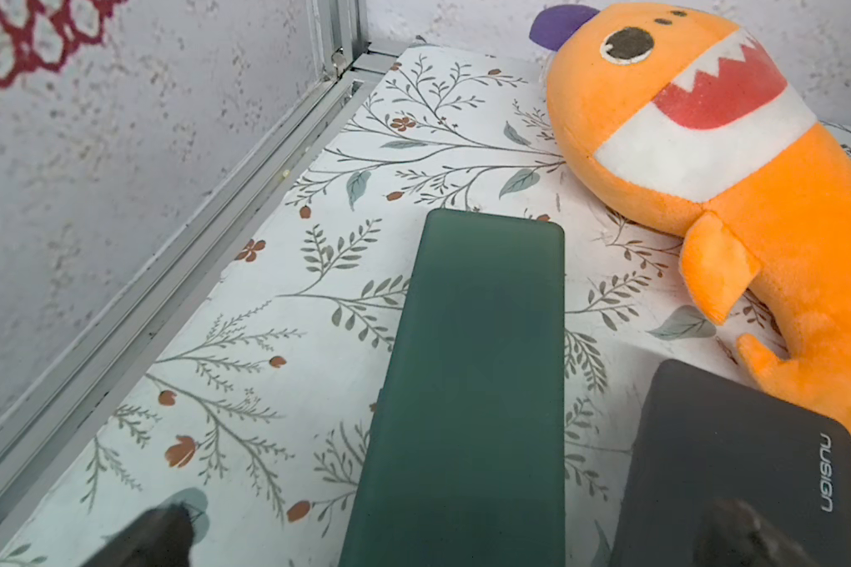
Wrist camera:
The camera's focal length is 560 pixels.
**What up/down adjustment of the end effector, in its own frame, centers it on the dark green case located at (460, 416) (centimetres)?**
down by 6

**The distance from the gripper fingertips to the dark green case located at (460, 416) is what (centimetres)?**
10

